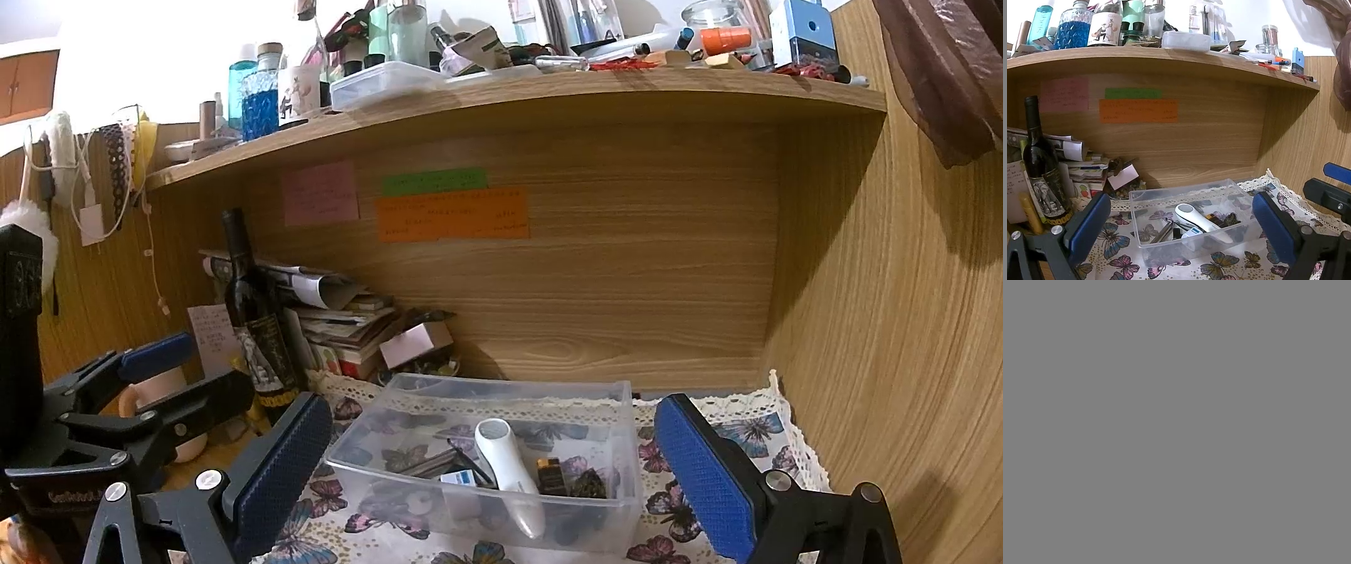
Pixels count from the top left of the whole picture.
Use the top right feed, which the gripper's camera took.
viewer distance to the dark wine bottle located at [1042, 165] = 8.7 inches.
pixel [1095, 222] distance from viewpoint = 3.2 inches.
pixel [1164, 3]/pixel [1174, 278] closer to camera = Pixel [1174, 278].
